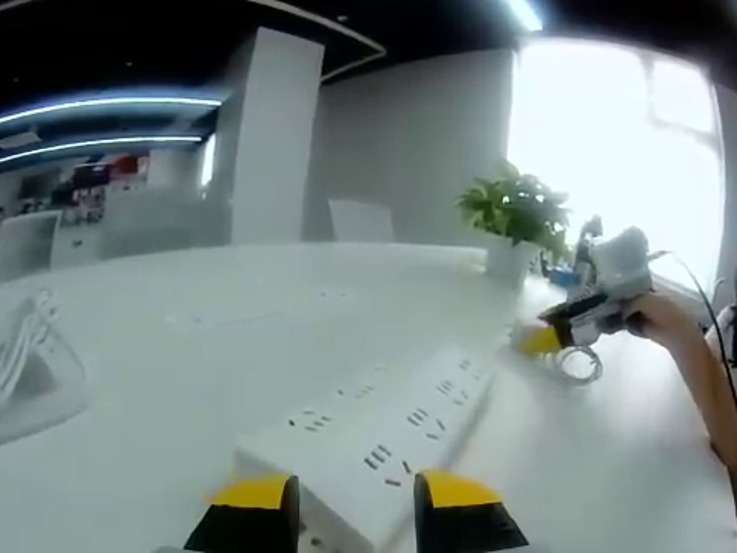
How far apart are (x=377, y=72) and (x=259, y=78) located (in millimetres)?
1370

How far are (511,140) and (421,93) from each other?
101.8cm

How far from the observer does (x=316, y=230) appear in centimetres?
347.0

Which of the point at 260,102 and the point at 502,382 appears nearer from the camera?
the point at 502,382

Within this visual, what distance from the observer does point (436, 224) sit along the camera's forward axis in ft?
8.970

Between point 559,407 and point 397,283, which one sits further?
point 397,283

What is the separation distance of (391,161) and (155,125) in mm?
3267

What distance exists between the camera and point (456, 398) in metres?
0.202

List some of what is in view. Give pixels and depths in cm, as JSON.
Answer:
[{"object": "potted green plant", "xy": [515, 219], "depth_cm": 86.7}, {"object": "long white power strip", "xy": [374, 436], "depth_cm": 14.6}, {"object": "white desk", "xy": [154, 386], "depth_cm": 18.1}]

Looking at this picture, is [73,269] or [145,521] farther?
[73,269]

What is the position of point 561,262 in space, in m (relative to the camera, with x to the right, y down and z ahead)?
(0.615, -0.066, 0.897)

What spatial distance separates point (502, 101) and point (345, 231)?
1.922 m

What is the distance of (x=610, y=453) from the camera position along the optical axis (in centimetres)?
18.4

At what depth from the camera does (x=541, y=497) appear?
14.4cm

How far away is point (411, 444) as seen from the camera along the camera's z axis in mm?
148

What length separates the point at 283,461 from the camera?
11.6 cm

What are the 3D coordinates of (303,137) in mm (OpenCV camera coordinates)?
(-550, -1243, 2620)

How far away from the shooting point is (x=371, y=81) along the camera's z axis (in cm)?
302.9
